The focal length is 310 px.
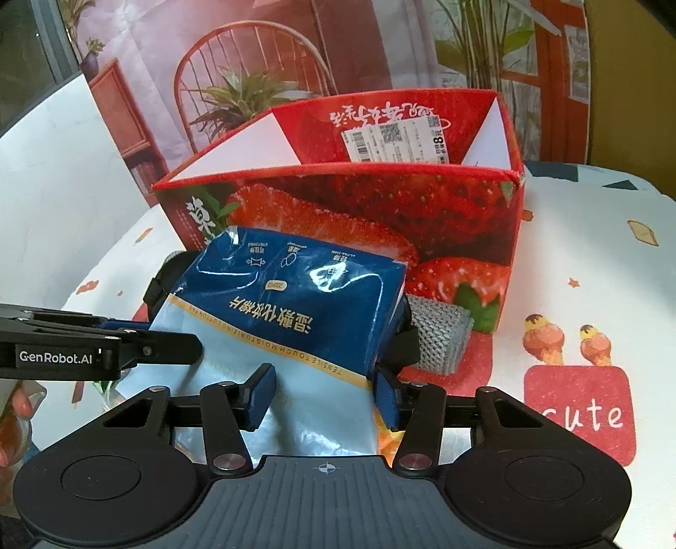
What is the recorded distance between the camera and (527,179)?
0.342 m

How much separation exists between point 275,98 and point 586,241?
0.617 m

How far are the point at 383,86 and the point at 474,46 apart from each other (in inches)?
7.68

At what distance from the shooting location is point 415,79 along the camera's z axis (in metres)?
0.462

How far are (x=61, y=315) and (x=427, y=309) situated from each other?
9.85 inches

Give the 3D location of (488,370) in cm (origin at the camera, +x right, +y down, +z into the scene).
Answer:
(11.5, 5.3, 19.5)

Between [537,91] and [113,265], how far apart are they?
0.820m

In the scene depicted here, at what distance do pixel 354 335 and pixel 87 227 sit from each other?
1.279 metres

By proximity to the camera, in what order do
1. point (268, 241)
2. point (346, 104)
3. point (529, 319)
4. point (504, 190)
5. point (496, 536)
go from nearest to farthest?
point (496, 536), point (504, 190), point (268, 241), point (529, 319), point (346, 104)

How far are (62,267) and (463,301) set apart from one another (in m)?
1.352

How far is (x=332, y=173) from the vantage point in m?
0.171

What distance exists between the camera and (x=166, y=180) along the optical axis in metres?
0.272

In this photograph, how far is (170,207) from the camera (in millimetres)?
271

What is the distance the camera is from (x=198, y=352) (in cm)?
16.9

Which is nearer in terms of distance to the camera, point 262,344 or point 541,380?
point 262,344

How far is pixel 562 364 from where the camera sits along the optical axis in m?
0.175

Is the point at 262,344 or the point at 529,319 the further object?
the point at 529,319

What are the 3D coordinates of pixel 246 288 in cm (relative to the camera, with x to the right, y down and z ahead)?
(-4.1, -0.4, 16.8)

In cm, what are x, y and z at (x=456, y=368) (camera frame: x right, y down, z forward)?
(8.8, 4.8, 19.1)

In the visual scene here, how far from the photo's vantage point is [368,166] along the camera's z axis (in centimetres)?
16.0

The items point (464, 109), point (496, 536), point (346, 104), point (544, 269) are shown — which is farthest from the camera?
point (346, 104)

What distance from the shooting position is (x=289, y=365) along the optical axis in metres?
0.140

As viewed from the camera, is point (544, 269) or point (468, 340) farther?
point (544, 269)
